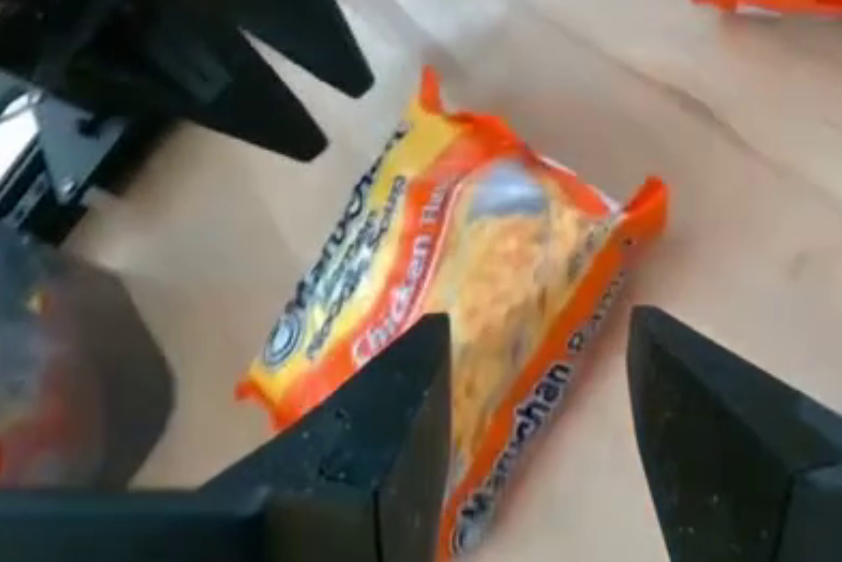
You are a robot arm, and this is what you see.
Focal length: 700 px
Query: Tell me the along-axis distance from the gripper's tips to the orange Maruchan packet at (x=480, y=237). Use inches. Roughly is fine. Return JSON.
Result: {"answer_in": 4}
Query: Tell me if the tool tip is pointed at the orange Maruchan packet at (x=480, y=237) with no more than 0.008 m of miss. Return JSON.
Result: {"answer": false}
